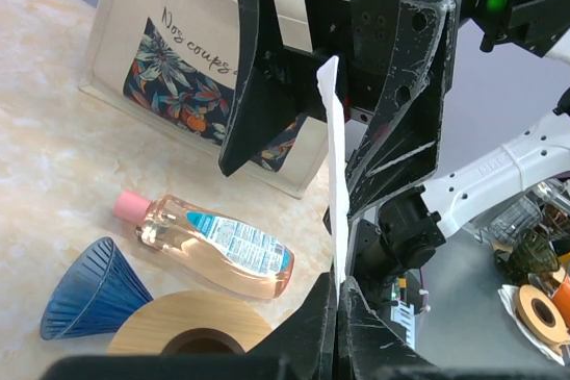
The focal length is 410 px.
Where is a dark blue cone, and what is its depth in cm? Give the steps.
Location: (101, 290)
Opposite edges: (44, 338), (129, 265)
Span in the image = sqrt((129 - 44)^2 + (338 - 265)^2) = 112 px
Real span ≈ 8.9 cm
Depth = focal length * real span / span in the image = 410 * 8.9 / 112 = 32.6 cm
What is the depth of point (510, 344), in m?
0.712
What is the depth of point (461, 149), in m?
0.809
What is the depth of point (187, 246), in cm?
44.0
